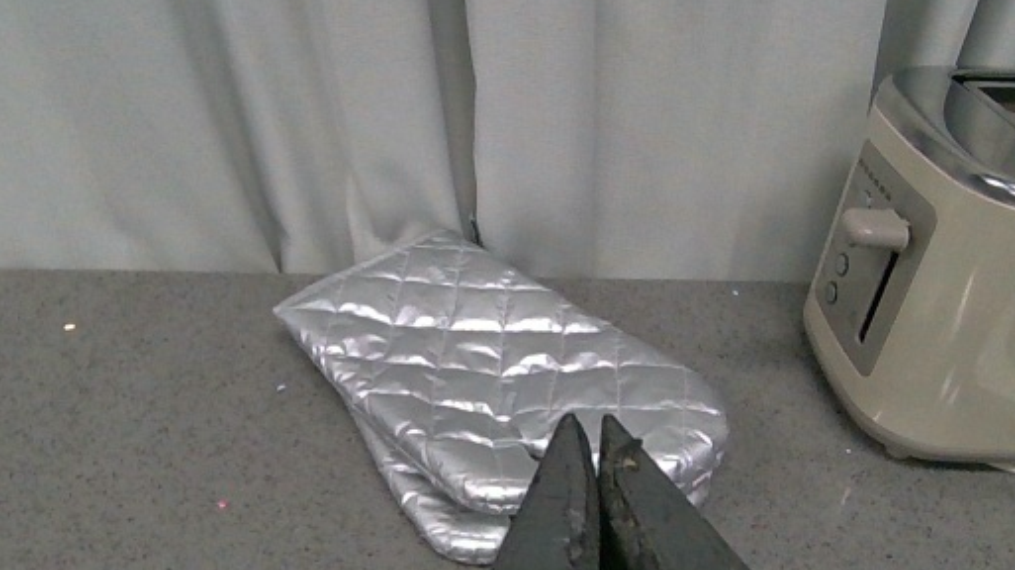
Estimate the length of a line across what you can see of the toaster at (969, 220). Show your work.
True size ≈ 23.2 cm
Edges: (969, 70), (969, 460)
Size in pixels = 460 − 70 = 390 px
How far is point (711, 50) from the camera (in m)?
0.511
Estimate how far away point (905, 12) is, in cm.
50.2
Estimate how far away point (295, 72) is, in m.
0.532
